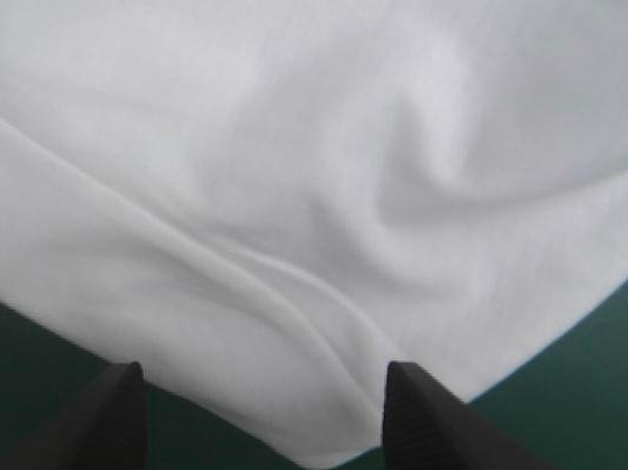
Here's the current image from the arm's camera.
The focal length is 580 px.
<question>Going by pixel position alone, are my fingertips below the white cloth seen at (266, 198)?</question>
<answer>yes</answer>
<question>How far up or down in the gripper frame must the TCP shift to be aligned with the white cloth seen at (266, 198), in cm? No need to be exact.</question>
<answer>4 centimetres up</answer>
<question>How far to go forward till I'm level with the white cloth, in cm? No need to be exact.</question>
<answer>3 centimetres</answer>
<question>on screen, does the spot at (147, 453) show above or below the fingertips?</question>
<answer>below</answer>
